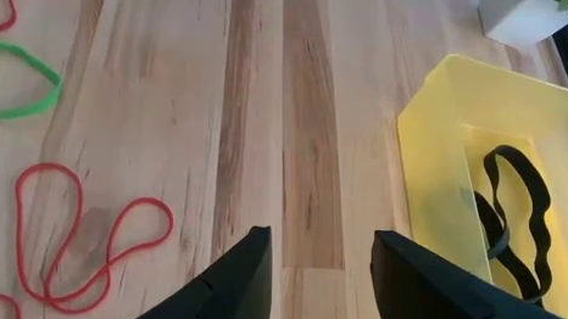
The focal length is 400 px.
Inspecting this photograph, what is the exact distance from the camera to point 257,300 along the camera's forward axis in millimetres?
80

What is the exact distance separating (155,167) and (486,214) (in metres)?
0.249

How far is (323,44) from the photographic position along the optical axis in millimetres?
335

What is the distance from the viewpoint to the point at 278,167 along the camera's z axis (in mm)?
268

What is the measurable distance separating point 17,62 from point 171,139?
0.322ft

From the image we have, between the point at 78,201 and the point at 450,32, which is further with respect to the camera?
the point at 450,32

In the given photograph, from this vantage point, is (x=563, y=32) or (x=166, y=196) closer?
(x=166, y=196)

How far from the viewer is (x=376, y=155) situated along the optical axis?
0.998 feet

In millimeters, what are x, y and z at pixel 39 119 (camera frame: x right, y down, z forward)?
(-138, -22, 225)

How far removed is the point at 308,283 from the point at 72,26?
223mm

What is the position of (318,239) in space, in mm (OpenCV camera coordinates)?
(23, 52, 256)

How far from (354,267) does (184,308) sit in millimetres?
210

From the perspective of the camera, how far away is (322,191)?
27.3cm

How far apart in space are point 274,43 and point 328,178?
11.8 cm

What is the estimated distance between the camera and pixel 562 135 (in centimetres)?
35.9

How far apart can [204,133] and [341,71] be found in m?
0.135

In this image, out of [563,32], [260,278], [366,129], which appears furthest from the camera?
[563,32]

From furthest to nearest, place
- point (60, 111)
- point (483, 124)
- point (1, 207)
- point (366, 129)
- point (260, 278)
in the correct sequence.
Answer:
point (483, 124) → point (366, 129) → point (60, 111) → point (1, 207) → point (260, 278)

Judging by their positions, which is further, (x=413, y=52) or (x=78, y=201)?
(x=413, y=52)

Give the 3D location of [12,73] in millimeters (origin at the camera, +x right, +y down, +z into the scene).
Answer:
(-157, -50, 231)

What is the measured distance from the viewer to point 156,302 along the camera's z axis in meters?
0.206

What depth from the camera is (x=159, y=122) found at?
0.251 m

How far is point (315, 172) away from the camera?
27.7cm
